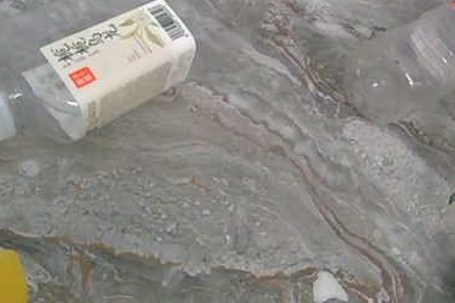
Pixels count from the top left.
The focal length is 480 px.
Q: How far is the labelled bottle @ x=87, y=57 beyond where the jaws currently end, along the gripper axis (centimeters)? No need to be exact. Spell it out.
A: seventeen centimetres
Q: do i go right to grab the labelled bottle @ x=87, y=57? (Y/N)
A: N
